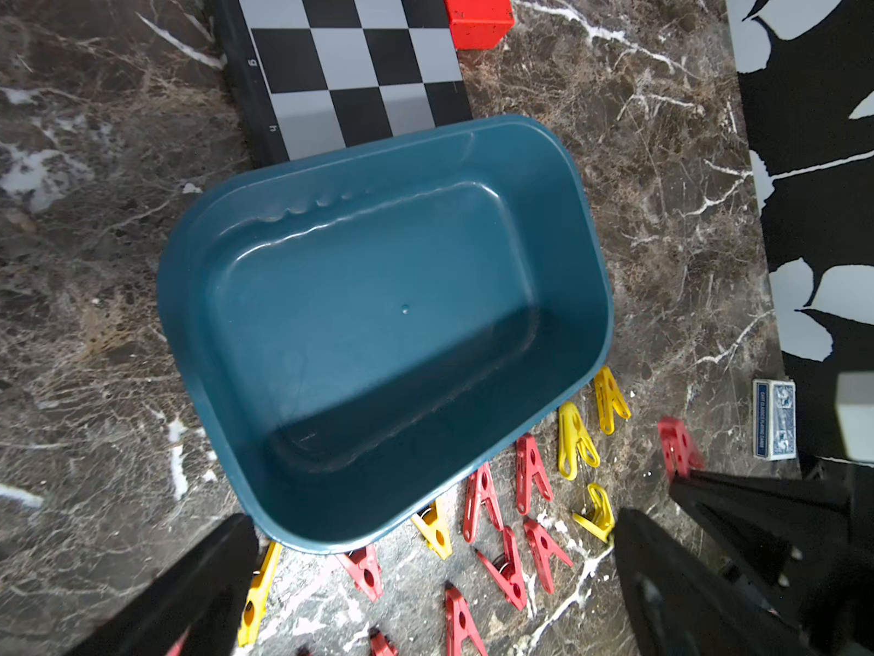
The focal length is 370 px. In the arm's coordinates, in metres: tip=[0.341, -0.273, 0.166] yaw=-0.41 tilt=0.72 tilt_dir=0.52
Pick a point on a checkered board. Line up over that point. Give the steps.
Checkered board: pixel (342, 71)
Where the gripper would land: (318, 428)
Error right in the image: about 0.003 m
Error up in the image: about 0.193 m
Image right, in the arm's axes = (cos(yaw), sin(yaw)) = (cos(-0.41), sin(-0.41)) = (0.917, -0.399)
Image up, in the arm's axes = (-sin(yaw), cos(yaw)) = (0.399, 0.917)
Move = error right * image right + error up * image up = 0.003 * (0.917, -0.399) + 0.193 * (0.399, 0.917) = (0.080, 0.176) m
Target = tip + move = (0.341, -0.273) + (0.080, 0.176) = (0.421, -0.097) m
Length of the move = sqrt(0.080^2 + 0.176^2) = 0.193 m
Already lined up (within 0.02 m)? 0.193 >= 0.02, so no
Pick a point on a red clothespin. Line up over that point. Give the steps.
Red clothespin: pixel (543, 545)
Where the gripper would land: (318, 428)
Error right in the image: about 0.177 m
Error up in the image: about -0.102 m
Image right, in the arm's axes = (cos(yaw), sin(yaw)) = (cos(-0.41), sin(-0.41)) = (0.917, -0.399)
Image up, in the arm's axes = (-sin(yaw), cos(yaw)) = (0.399, 0.917)
Move = error right * image right + error up * image up = 0.177 * (0.917, -0.399) + (-0.102) * (0.399, 0.917) = (0.122, -0.164) m
Target = tip + move = (0.341, -0.273) + (0.122, -0.164) = (0.463, -0.437) m
Length of the move = sqrt(0.122^2 + (-0.164)^2) = 0.204 m
Already lined up (within 0.02 m)? 0.204 >= 0.02, so no
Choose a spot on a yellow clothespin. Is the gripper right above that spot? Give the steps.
Yellow clothespin: pixel (576, 438)
Where the gripper would land: (318, 428)
Error right in the image: about 0.206 m
Error up in the image: about -0.025 m
Image right, in the arm's axes = (cos(yaw), sin(yaw)) = (cos(-0.41), sin(-0.41)) = (0.917, -0.399)
Image up, in the arm's axes = (-sin(yaw), cos(yaw)) = (0.399, 0.917)
Move = error right * image right + error up * image up = 0.206 * (0.917, -0.399) + (-0.025) * (0.399, 0.917) = (0.179, -0.105) m
Target = tip + move = (0.341, -0.273) + (0.179, -0.105) = (0.520, -0.378) m
Length of the move = sqrt(0.179^2 + (-0.105)^2) = 0.208 m
Lined up (within 0.02 m)? 0.208 >= 0.02, so no
